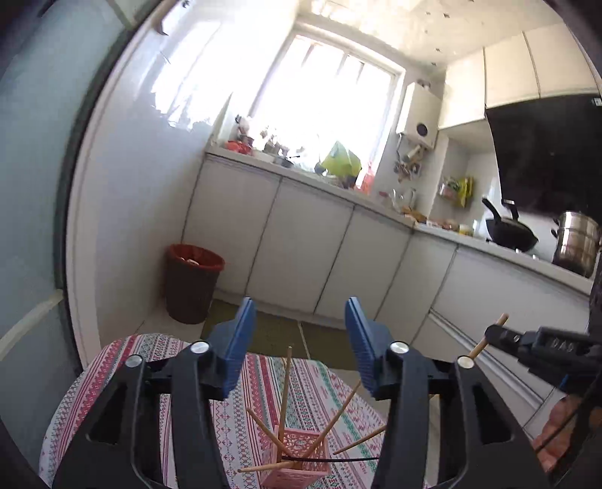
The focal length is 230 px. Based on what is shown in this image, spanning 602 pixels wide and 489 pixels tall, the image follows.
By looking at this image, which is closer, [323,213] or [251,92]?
[323,213]

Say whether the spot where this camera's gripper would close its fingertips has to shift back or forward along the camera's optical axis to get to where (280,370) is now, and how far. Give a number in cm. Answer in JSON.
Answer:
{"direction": "forward", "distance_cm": 35.4}

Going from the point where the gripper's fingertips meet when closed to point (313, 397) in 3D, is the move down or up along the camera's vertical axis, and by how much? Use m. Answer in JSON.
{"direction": "down", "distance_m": 0.301}

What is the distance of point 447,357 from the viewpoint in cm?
73.5

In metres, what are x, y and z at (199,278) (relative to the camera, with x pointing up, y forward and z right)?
(-0.129, 0.858, -0.405)

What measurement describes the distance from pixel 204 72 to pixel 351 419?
1.058 metres

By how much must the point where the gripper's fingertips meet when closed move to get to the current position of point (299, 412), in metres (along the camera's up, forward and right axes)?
(-0.302, 0.253, -0.003)

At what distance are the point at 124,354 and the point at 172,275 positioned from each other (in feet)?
1.819

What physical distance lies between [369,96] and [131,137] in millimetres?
1956

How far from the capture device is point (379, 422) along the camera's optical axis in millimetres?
395

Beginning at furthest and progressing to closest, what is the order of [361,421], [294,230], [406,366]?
[294,230] > [361,421] > [406,366]

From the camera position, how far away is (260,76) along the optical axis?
54.70 inches

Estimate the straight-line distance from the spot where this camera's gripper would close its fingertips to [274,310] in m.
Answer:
1.170

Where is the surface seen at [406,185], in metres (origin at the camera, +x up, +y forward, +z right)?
(0.498, 1.722, 0.861)

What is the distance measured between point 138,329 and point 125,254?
38.4 centimetres

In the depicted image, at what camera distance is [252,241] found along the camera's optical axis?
1.129 m

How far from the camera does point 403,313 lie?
1112 mm

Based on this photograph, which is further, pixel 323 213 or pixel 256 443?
pixel 323 213

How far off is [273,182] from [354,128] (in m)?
1.079

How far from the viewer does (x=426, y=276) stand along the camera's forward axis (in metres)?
1.035

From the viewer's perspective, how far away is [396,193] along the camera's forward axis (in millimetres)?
1642

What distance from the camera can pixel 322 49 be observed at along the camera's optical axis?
1.515m

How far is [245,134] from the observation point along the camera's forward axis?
1.490 metres

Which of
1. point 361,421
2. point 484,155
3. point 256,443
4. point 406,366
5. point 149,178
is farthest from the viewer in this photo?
point 484,155

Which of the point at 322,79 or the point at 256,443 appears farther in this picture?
the point at 322,79

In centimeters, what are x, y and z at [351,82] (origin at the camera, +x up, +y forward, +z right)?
(143.1, 162.4, 44.0)

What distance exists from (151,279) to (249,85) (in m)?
1.259
